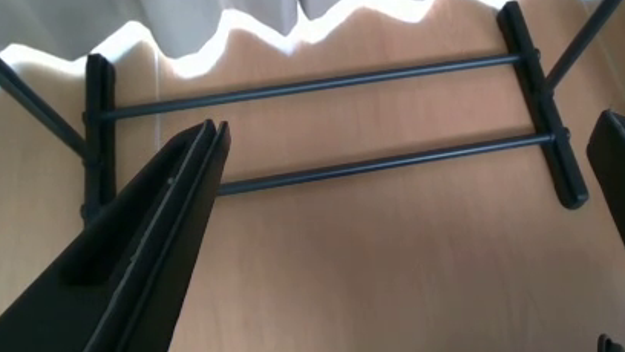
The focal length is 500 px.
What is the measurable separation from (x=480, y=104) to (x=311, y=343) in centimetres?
49.3

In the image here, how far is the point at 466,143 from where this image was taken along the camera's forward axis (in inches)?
33.07

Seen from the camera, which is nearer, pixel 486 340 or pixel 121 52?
pixel 486 340

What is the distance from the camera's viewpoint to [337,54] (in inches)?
36.30

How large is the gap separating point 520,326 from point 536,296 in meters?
0.06

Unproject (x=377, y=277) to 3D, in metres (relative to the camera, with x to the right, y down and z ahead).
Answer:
(0.102, 0.156, 0.769)

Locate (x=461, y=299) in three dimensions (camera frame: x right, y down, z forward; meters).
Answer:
(0.228, 0.188, 0.747)

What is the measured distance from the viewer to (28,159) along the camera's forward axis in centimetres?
88.2

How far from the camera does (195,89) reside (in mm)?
910

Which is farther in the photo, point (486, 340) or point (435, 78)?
point (435, 78)

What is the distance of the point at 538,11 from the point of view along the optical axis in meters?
0.94

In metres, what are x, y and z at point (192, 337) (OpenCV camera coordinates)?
(-0.171, 0.233, 0.757)

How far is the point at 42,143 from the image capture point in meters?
0.89

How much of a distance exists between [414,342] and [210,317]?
0.991ft

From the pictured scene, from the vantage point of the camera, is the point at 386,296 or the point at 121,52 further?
the point at 121,52

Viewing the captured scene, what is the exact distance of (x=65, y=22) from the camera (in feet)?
2.86

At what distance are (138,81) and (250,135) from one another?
0.23 metres

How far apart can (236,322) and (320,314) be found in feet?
0.41

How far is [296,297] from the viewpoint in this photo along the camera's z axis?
76.6cm

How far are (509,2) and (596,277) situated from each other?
0.53 m

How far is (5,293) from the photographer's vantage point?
2.619 feet
